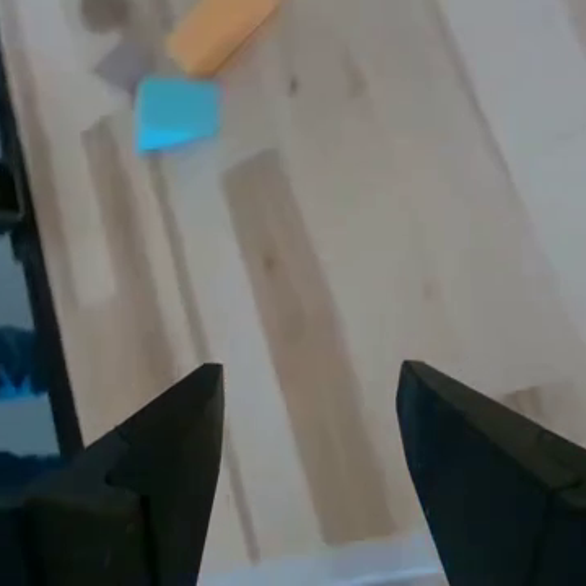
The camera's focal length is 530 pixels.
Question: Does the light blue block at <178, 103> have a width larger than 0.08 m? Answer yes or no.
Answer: no

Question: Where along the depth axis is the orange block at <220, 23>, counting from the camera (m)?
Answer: 0.281

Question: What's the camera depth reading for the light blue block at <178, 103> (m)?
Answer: 0.290

